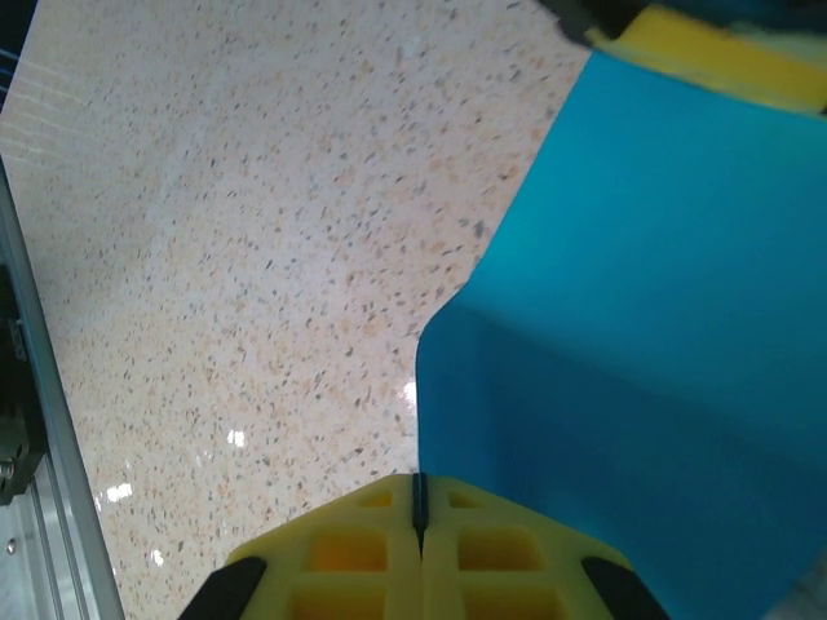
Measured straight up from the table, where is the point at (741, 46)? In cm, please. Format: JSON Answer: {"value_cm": 3.2}
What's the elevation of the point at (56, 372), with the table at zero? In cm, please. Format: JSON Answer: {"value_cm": 0.0}
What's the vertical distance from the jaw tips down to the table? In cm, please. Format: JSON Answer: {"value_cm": 4.6}
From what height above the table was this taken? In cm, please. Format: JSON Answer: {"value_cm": 12.4}
